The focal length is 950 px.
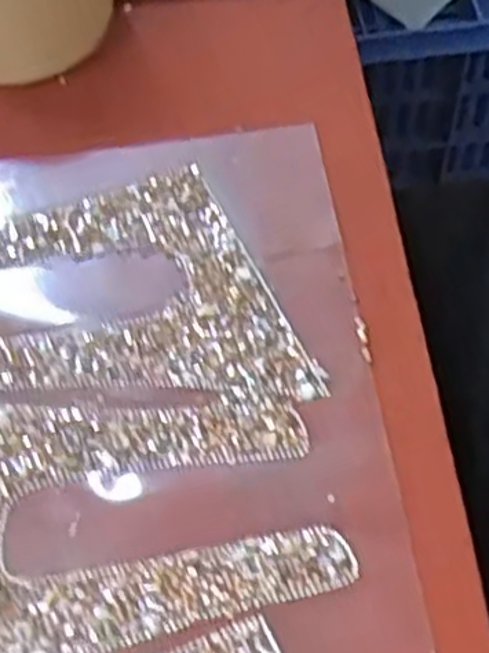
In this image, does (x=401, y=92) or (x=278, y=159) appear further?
(x=401, y=92)

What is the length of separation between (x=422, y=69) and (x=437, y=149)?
0.110 meters

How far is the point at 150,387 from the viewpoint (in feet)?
1.151

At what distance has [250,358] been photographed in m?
0.355

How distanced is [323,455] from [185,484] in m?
0.050

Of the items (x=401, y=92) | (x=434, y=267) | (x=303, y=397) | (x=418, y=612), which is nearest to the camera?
(x=418, y=612)

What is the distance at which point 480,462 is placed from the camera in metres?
0.437

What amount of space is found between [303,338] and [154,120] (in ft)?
0.623

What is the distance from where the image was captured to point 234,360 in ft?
1.166

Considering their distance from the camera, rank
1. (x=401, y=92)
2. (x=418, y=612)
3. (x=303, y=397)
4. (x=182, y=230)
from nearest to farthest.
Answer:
(x=418, y=612), (x=303, y=397), (x=182, y=230), (x=401, y=92)

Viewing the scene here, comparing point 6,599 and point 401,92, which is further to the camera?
point 401,92

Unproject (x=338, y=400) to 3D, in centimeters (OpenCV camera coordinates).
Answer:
(3.4, 2.7, 34.5)

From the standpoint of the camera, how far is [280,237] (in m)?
0.393

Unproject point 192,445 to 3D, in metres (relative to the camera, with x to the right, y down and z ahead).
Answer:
(-0.019, 0.043, 0.338)

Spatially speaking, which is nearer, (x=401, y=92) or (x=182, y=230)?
(x=182, y=230)

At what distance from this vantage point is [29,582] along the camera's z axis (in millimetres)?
314

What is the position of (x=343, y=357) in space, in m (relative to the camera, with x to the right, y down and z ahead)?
(0.037, 0.012, 0.356)

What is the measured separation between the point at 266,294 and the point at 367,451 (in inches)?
2.96

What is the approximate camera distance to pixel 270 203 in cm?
40.0

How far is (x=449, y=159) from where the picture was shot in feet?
3.260

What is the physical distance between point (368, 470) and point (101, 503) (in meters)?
0.094

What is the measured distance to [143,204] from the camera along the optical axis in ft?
1.297
